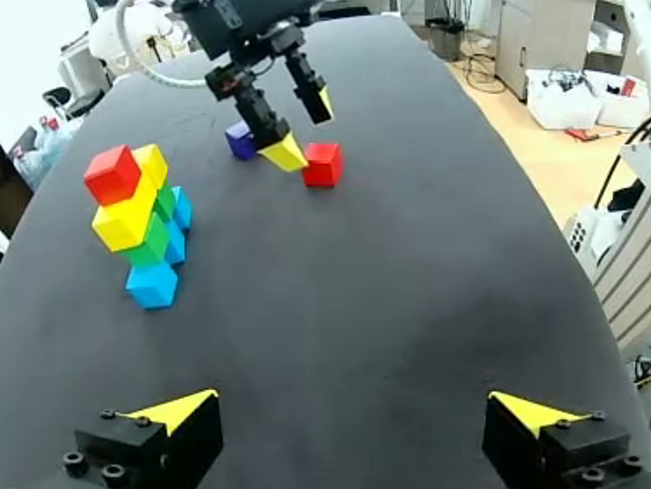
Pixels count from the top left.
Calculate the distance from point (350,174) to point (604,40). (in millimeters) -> 2218
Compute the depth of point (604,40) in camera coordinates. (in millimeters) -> 1420
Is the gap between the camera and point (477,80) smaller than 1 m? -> No.
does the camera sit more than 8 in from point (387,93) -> Yes.
